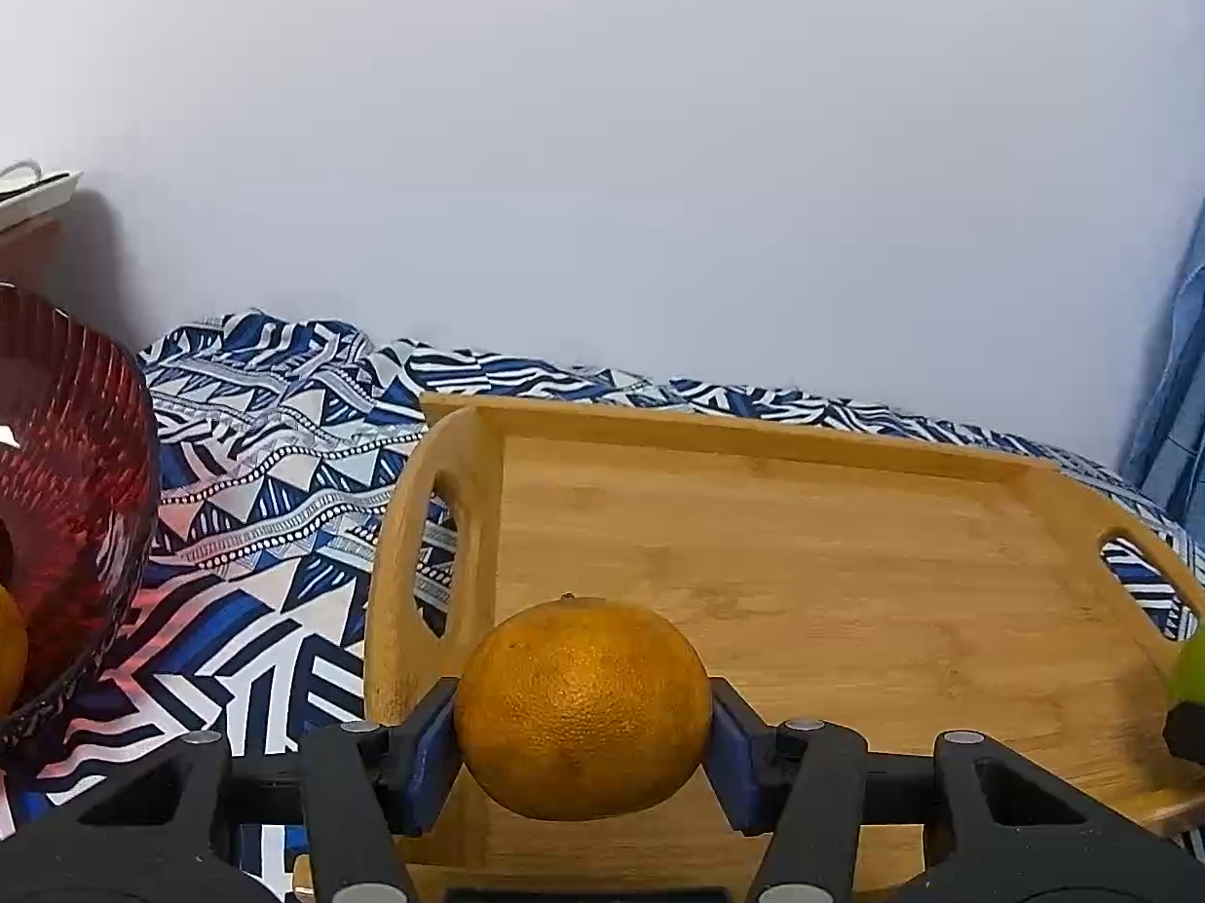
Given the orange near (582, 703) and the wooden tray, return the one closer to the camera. The orange sits closer.
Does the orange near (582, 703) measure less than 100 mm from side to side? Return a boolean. True
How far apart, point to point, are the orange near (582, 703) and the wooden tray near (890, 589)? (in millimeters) Best guess: 211 mm.
